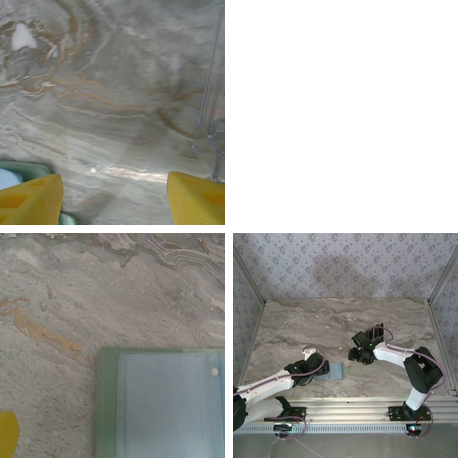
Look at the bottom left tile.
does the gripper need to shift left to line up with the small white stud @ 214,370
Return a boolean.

false

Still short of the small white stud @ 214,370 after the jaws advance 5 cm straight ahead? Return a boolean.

true

